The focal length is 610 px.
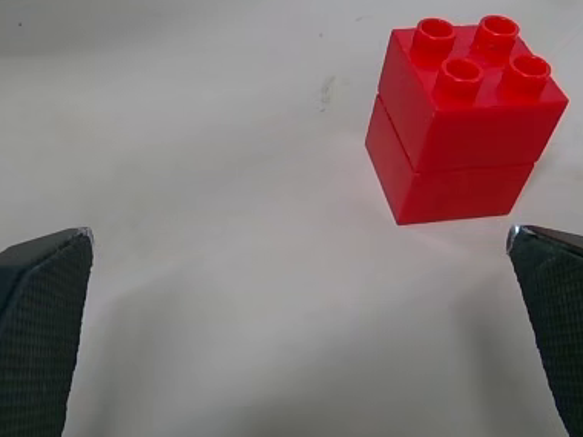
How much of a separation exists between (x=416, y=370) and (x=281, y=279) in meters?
0.034

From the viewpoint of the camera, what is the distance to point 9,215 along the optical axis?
5.55 inches

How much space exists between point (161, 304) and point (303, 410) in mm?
37

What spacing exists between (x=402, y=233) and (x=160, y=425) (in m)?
0.073

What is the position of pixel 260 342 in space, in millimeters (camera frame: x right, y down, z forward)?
(-7, 25, 126)

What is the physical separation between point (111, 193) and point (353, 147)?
0.066 m

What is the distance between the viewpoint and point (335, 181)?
16.0cm

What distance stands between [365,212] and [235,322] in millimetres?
46

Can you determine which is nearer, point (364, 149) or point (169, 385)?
point (169, 385)

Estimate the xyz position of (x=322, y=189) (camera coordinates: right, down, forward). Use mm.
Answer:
(8, -8, 157)

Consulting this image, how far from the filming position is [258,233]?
145 millimetres

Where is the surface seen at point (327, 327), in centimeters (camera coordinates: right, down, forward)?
(0.7, 2.3, 13.1)

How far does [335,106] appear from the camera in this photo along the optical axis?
0.584 ft

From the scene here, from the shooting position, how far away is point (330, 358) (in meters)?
0.126

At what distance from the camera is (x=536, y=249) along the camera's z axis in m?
0.098

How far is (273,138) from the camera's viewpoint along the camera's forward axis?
167 mm

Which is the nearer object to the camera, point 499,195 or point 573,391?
point 573,391

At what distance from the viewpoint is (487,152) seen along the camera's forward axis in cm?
13.7

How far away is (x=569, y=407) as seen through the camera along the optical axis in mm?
87

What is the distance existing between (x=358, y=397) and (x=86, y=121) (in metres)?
0.103
